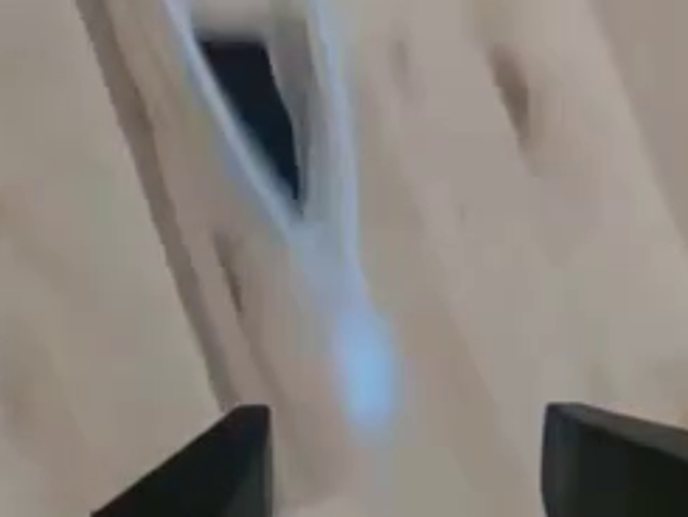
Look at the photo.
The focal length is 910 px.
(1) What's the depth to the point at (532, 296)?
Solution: Approximately 32.3 cm.
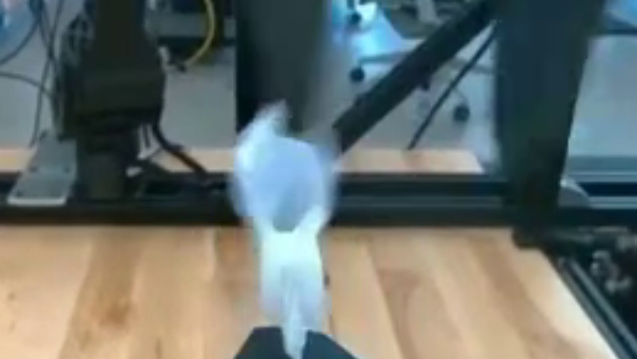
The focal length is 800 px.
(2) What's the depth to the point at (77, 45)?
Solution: Approximately 59.7 cm.
